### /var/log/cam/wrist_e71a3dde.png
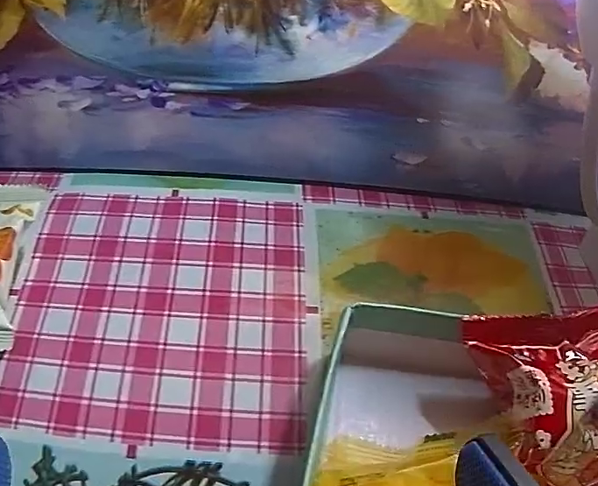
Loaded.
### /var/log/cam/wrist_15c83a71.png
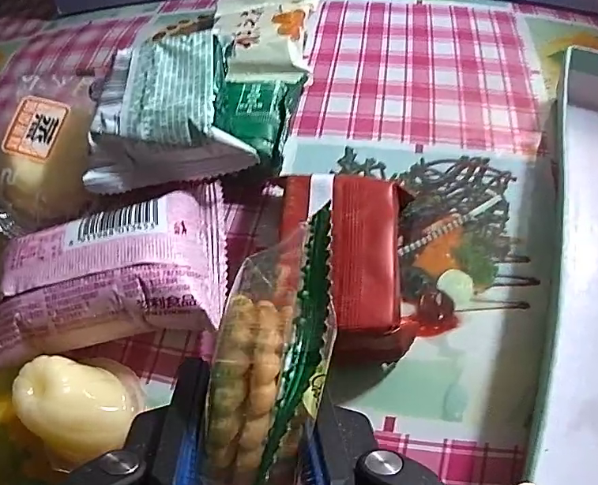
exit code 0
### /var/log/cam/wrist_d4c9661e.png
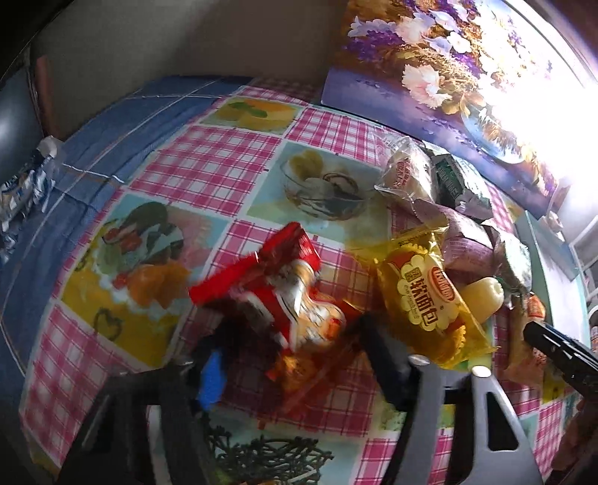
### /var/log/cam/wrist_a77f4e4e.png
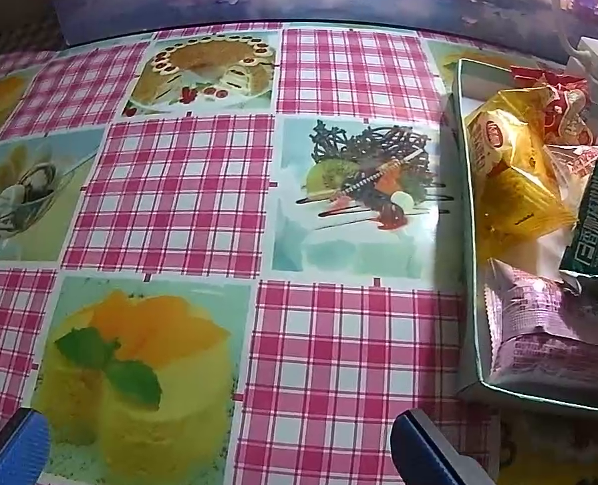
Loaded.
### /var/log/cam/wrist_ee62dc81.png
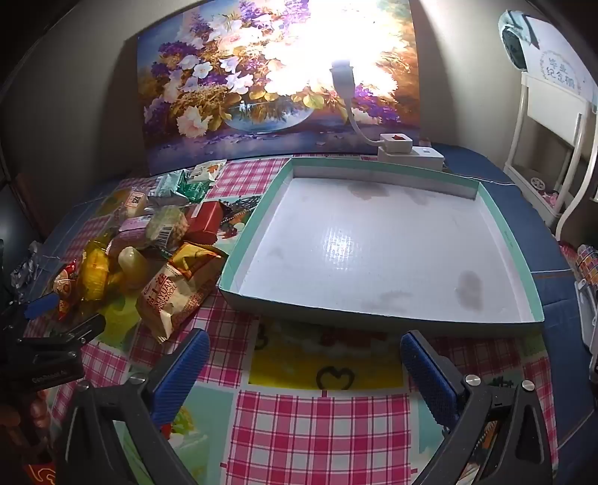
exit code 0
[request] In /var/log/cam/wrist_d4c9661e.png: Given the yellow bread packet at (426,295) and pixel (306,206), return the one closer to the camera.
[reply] The yellow bread packet at (426,295)
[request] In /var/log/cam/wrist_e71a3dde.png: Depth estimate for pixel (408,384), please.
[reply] 0.201 meters
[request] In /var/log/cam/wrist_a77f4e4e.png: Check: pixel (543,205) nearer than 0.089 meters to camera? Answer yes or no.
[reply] No
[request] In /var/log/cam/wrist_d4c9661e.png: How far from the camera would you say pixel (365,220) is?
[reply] 0.189 meters
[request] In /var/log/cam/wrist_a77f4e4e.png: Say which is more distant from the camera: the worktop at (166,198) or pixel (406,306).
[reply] The worktop at (166,198)
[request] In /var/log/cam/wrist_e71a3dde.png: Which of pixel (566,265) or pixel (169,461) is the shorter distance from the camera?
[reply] Pixel (169,461)
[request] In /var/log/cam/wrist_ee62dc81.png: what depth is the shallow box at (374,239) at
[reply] 0.233 meters
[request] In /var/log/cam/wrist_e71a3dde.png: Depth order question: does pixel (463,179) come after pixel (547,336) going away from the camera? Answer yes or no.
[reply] Yes
